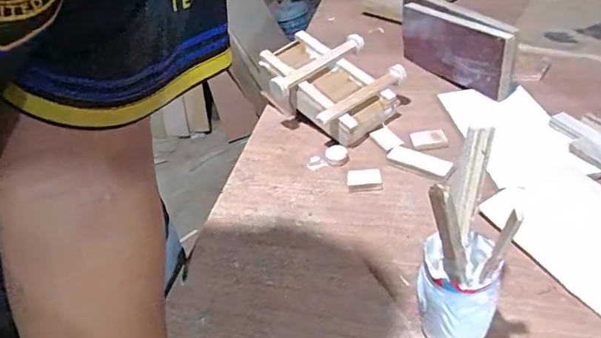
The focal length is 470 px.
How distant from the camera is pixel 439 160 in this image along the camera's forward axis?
1.890 feet

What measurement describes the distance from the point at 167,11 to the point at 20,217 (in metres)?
0.133

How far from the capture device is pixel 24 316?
260 mm

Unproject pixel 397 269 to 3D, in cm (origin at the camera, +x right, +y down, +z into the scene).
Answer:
(10.0, 10.3, 48.3)

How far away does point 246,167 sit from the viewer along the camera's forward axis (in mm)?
628

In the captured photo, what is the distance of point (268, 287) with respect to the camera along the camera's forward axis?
491 millimetres

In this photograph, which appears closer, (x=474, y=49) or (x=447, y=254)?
(x=447, y=254)

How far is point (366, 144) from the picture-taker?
63.3 cm

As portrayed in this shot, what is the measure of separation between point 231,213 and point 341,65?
0.904 feet

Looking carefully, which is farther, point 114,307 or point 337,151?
point 337,151

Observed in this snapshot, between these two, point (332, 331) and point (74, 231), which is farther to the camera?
point (332, 331)

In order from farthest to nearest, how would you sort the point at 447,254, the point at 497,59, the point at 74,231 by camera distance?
1. the point at 497,59
2. the point at 447,254
3. the point at 74,231

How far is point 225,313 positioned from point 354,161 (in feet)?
0.838

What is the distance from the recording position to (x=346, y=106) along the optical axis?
2.007 feet

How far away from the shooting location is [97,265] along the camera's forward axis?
0.252m

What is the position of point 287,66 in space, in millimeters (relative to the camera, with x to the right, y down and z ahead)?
(-19, -146, 673)

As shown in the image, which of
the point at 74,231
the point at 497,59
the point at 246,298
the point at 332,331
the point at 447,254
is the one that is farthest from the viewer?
the point at 497,59

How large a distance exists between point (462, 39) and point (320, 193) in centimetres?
31.2

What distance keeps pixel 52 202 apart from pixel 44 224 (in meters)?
0.013

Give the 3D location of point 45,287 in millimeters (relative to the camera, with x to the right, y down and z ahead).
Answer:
(-136, 63, 250)

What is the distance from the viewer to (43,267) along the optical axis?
0.250 metres

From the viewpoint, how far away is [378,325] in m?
0.439

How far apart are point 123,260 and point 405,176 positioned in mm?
394
